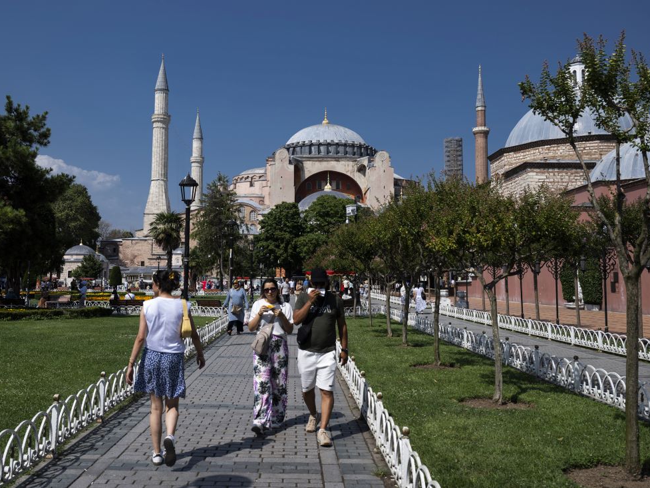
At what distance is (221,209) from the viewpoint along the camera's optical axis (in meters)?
48.0

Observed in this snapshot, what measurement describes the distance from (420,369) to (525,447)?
4.74 meters

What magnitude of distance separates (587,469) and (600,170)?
24.7 meters

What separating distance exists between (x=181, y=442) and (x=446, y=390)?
4.05 metres

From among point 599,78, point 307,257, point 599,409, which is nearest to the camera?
point 599,78

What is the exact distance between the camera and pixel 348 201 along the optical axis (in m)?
55.3

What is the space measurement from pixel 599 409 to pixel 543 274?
24219mm

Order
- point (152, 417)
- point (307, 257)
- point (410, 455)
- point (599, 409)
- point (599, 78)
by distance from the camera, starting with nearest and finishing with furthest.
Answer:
1. point (410, 455)
2. point (152, 417)
3. point (599, 78)
4. point (599, 409)
5. point (307, 257)

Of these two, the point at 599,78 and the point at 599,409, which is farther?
the point at 599,409

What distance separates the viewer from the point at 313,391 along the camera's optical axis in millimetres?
5847

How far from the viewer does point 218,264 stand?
50.4 m

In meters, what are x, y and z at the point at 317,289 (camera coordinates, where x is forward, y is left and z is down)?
(5.53, 0.08, 0.44)

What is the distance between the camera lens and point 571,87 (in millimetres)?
5962

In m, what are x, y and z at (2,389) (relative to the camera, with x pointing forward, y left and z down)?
(7.79, 4.43, 2.00)

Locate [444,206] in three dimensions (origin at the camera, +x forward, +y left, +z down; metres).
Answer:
(10.81, -2.26, -0.72)

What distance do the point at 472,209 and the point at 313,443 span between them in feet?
14.5

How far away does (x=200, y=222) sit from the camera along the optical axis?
1906 inches

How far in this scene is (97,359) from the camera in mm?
10839

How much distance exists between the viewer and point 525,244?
8.51 metres

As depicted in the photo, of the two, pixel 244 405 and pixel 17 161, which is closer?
pixel 244 405

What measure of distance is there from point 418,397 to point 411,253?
299 inches

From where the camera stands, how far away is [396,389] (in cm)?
813
